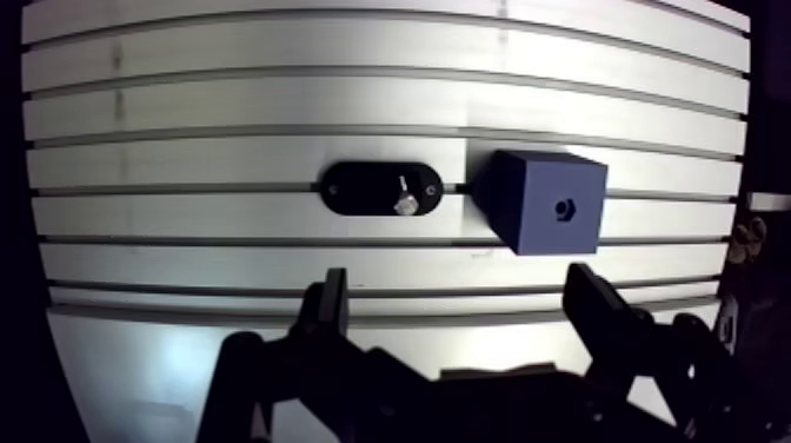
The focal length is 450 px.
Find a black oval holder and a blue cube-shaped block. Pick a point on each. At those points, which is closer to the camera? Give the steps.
Black oval holder: at (352, 189), depth ≈ 37.3 cm
Blue cube-shaped block: at (531, 224), depth ≈ 33.5 cm
Compare the depths: 33.5 < 37.3
Closer to the camera: blue cube-shaped block
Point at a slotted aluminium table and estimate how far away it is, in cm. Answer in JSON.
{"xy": [236, 105], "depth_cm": 36.2}
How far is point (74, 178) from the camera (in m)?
0.366
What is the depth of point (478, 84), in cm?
37.0
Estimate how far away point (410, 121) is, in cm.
37.5
